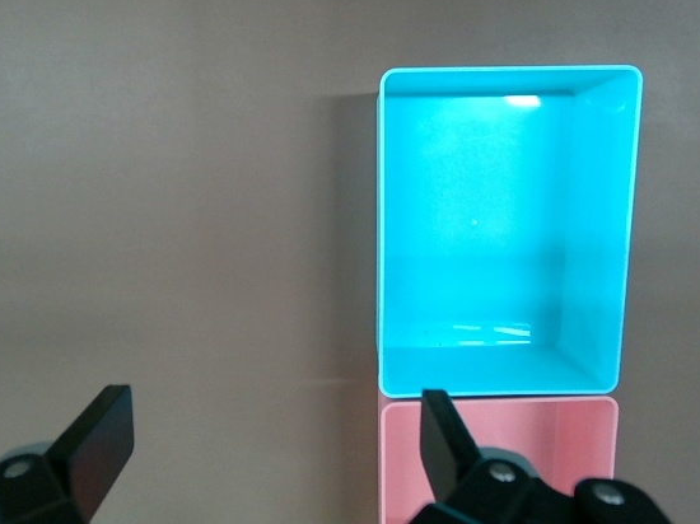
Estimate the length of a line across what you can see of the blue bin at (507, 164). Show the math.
True size ≈ 24.5 cm
Opposite edges: (379, 231), (629, 232)
Size in pixels = √((629 - 379)² + (232 - 231)²) = 250 px
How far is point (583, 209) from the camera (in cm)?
52.8
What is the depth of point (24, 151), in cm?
55.5
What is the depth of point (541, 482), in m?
0.106
